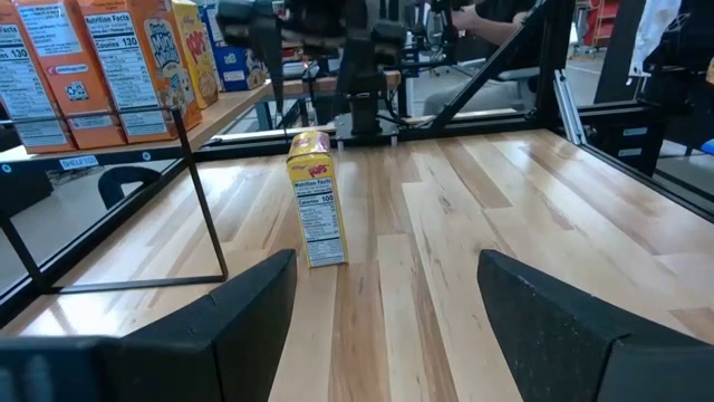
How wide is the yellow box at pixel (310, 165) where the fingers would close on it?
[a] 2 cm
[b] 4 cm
[b] 4 cm
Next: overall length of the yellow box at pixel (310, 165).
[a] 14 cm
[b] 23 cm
[a] 14 cm
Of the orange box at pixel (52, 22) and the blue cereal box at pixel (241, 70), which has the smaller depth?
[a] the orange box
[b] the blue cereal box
[a] the orange box
